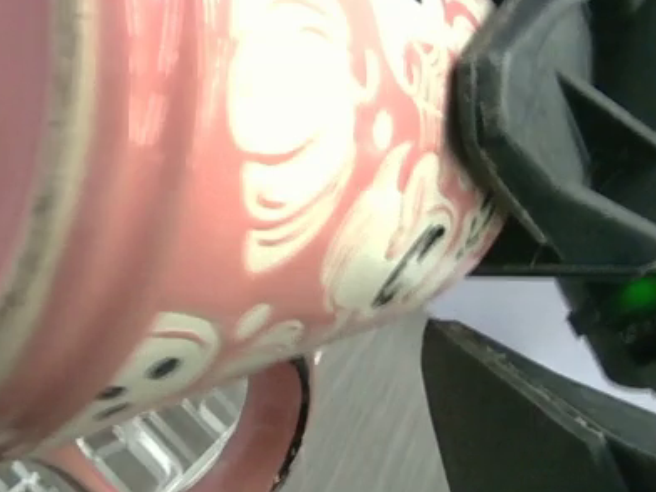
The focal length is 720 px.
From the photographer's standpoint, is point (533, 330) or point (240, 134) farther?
point (533, 330)

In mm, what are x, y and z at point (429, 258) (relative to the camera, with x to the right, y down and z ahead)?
(15, 2, 114)

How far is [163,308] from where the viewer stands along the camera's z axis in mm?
63

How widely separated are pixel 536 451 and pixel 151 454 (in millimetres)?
400

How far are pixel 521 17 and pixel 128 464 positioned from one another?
1.306ft

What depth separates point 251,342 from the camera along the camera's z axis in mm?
80

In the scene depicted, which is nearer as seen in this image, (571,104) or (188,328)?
(188,328)

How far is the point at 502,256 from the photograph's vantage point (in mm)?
172

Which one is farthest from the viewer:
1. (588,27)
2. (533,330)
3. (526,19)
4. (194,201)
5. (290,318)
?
(533,330)

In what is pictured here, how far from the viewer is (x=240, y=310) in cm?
7.3

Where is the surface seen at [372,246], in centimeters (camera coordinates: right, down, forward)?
(0.5, 0.0, 9.2)

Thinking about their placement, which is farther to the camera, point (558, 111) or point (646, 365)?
point (646, 365)

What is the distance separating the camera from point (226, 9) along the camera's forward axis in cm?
6.0

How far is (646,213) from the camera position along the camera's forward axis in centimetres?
15.8

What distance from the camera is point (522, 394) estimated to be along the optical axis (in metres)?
0.106

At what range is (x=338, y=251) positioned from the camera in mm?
85

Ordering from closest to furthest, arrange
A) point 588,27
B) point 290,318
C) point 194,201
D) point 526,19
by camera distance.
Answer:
point 194,201 → point 290,318 → point 526,19 → point 588,27

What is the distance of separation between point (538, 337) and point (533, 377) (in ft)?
2.474

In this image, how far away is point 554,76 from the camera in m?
0.134

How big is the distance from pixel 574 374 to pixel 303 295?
809 millimetres

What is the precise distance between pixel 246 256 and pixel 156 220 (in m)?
0.014

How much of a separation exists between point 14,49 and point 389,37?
4.7cm

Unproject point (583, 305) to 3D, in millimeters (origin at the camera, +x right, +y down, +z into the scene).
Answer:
(96, 23, 294)
